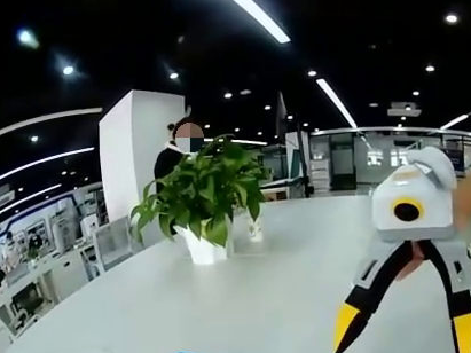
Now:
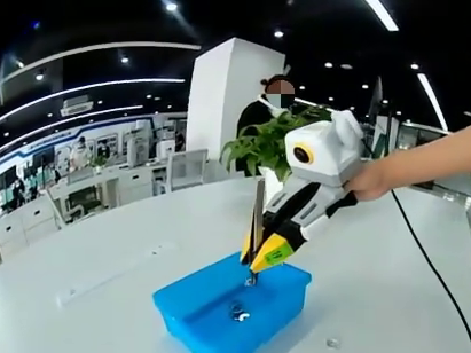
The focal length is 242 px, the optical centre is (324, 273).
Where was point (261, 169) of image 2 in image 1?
[177, 227]
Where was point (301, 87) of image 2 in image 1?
[207, 126]
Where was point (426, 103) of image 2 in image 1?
[331, 107]
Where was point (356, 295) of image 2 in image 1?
out of view
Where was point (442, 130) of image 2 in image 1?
[352, 128]
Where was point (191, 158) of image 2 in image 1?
[117, 229]
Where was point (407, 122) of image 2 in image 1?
[316, 131]
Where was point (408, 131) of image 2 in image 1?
[319, 139]
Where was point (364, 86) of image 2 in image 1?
[267, 107]
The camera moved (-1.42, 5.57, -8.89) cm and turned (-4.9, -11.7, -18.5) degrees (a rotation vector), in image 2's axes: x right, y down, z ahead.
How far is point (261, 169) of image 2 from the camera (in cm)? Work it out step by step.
Same point in image 1: (177, 227)
Lens distortion: too large to triangulate
Estimated depth ≈ 70.6 cm
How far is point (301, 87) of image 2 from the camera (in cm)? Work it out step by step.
Same point in image 1: (207, 126)
Lens distortion: too large to triangulate
Estimated depth ≈ 411.2 cm
